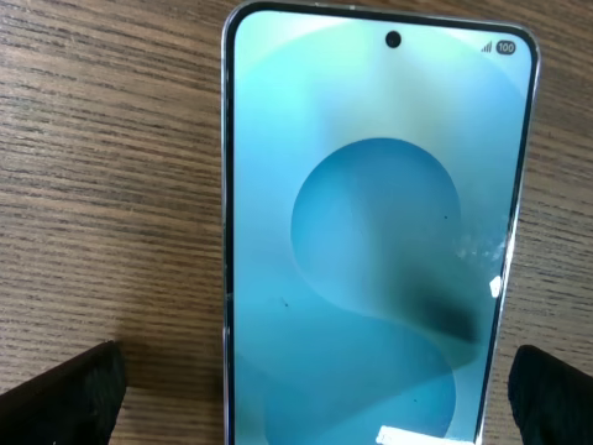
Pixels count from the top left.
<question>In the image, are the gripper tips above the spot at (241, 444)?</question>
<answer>Yes</answer>
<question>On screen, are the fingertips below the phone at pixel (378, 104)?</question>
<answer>Yes</answer>
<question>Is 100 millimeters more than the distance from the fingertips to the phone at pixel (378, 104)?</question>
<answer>Yes</answer>
